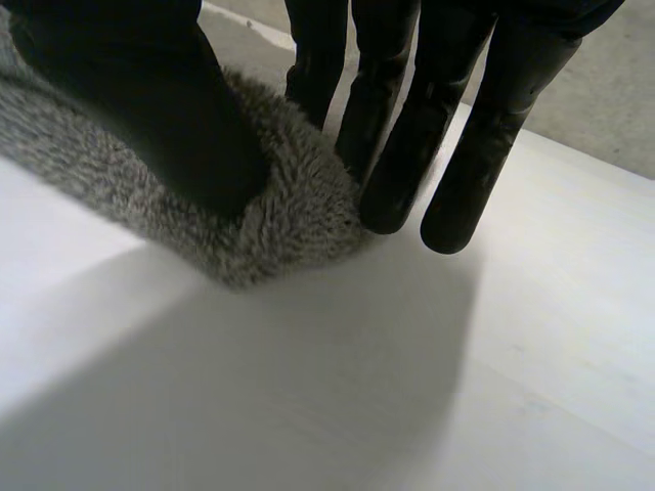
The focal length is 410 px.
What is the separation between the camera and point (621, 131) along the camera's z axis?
0.52 m

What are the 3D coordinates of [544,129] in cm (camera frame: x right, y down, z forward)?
(30.7, -15.7, 55.6)

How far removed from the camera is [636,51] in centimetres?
48.4

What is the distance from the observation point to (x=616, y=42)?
0.49 m

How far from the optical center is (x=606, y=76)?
19.86 inches

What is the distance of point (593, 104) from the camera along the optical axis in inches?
20.53

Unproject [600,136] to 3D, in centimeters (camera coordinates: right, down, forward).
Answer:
(36.7, -14.0, 53.0)

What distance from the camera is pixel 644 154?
0.52 meters

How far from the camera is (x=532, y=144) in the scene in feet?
1.68

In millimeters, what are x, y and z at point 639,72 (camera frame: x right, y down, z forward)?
(386, -208, 489)

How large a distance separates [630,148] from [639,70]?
9.5cm

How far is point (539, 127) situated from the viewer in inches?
21.94

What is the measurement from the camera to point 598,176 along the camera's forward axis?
18.82 inches
